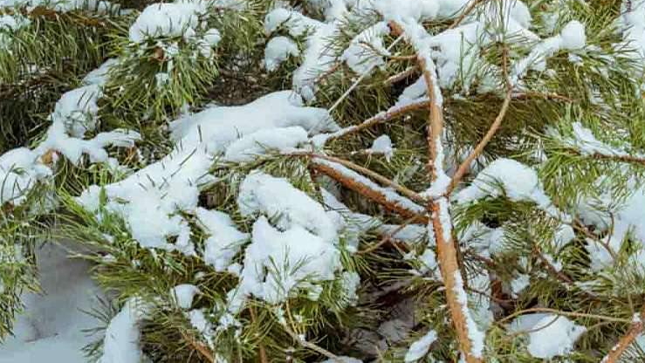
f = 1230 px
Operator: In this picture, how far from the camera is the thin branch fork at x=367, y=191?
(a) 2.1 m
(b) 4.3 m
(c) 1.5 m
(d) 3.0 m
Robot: (a)
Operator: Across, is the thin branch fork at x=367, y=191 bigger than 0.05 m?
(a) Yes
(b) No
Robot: (b)
